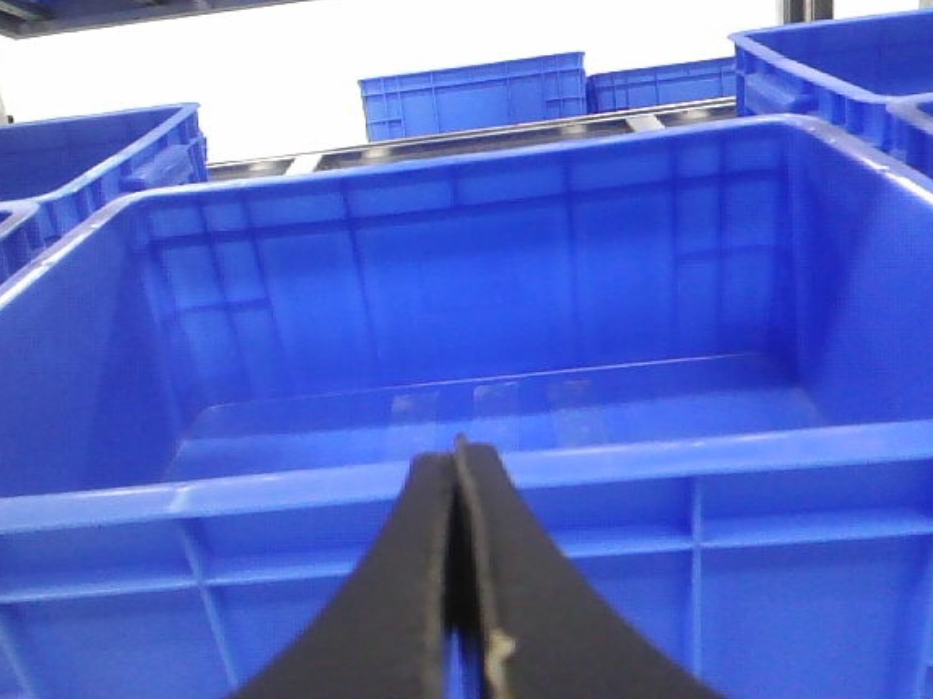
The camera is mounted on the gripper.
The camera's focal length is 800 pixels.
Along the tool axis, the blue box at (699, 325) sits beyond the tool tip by 0.394 meters.
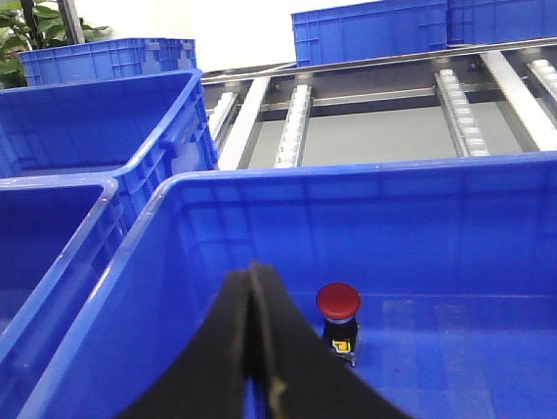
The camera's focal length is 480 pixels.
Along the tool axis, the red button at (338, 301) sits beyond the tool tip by 0.263 meters.
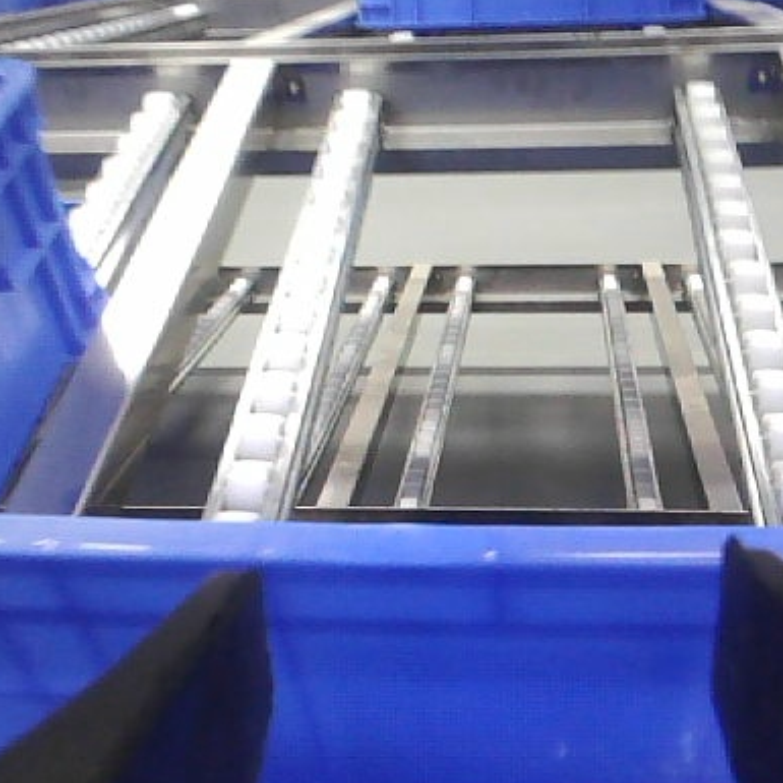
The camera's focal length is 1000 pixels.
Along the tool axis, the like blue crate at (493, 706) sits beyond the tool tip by 0.179 meters.
